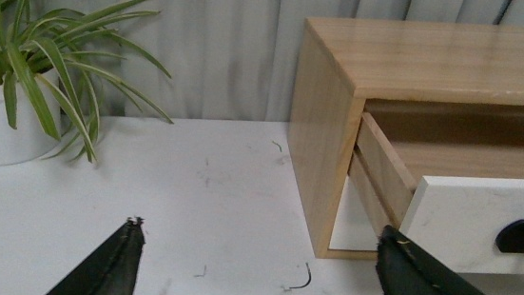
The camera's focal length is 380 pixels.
The lateral offset of the handle from the gripper fingertips is 0.18 metres right.
Projected onto the approach axis, the distance from the fingertips to the handle comes to 0.10 metres.
To face the handle head-on, the arm should shift in its camera frame down.
